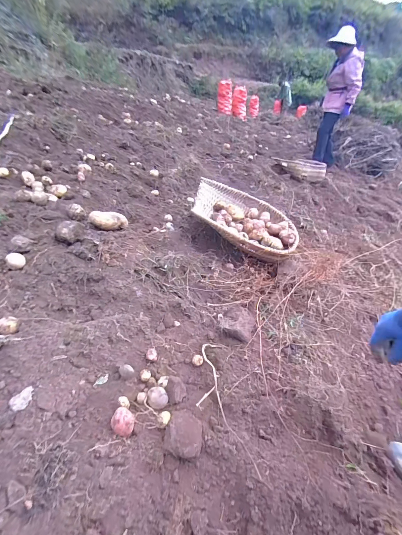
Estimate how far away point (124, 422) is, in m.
0.609
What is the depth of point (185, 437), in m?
0.600
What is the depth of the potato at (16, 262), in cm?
83.2
